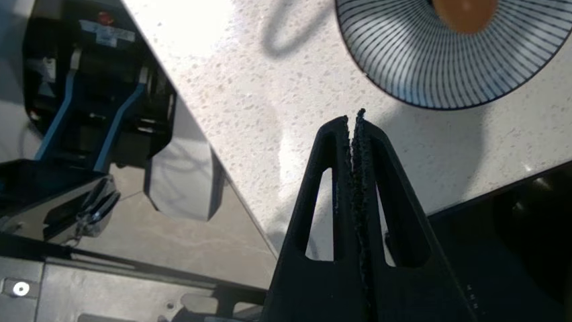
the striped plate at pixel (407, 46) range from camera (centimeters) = 33
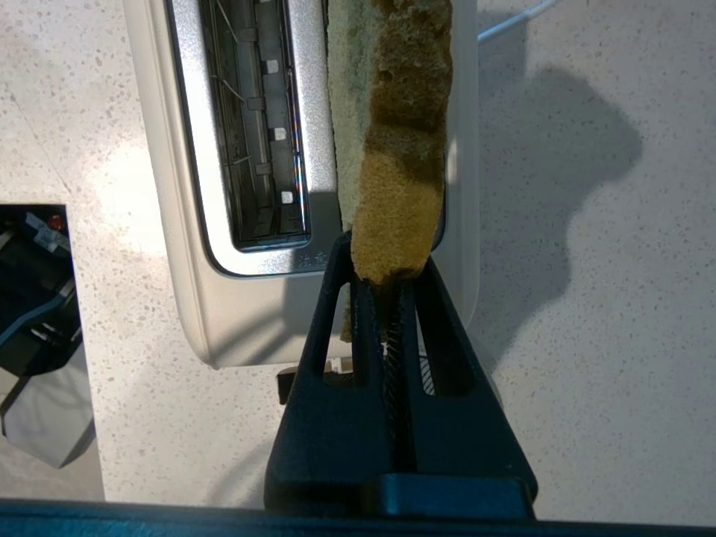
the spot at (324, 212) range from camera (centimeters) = 18
